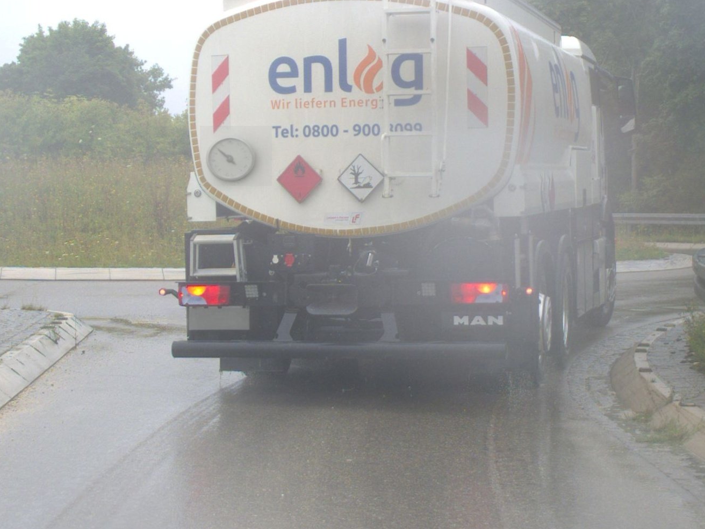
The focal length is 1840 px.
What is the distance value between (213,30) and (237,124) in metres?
0.69

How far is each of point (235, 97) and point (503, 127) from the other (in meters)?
1.92

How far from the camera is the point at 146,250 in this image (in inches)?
509

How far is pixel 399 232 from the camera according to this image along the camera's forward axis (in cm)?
1268

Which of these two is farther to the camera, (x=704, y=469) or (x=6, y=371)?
(x=6, y=371)

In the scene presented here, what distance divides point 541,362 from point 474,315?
582 millimetres

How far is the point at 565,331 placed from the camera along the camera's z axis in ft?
42.8

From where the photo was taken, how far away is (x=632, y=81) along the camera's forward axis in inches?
491

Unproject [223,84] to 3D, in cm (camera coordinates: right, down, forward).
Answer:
(-91, -126, 1297)

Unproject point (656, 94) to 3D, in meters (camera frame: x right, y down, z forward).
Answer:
(2.05, -1.14, 12.47)

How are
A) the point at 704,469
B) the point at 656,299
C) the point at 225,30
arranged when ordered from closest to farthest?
the point at 704,469 → the point at 656,299 → the point at 225,30

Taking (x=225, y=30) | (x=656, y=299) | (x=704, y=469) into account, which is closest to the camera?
(x=704, y=469)

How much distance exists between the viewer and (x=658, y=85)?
12.4m

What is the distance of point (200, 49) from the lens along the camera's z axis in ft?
42.9

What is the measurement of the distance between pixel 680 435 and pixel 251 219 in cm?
331

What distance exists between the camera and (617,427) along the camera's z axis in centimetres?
1231

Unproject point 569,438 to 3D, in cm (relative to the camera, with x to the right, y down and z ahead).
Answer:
(142, 114, 1218)

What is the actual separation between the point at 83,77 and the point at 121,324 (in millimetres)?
1739

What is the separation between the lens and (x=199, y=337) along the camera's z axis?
42.1 ft

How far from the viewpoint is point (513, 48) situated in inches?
495

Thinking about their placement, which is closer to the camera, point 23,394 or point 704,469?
point 704,469

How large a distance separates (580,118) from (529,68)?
20.1 inches

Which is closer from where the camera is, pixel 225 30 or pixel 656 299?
pixel 656 299
